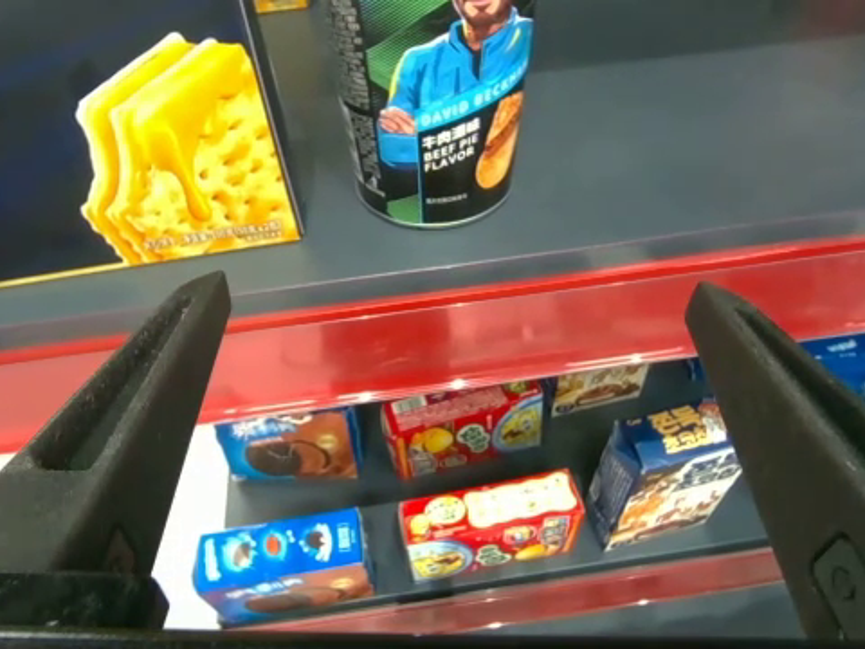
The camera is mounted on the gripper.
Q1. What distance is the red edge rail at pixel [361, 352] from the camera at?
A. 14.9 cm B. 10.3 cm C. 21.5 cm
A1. C

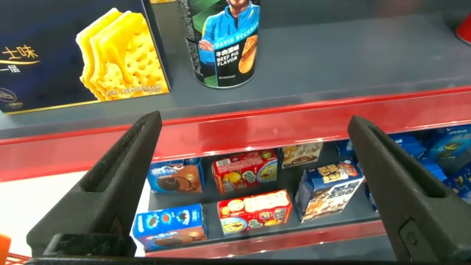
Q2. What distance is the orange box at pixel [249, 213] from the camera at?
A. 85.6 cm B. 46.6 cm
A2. B

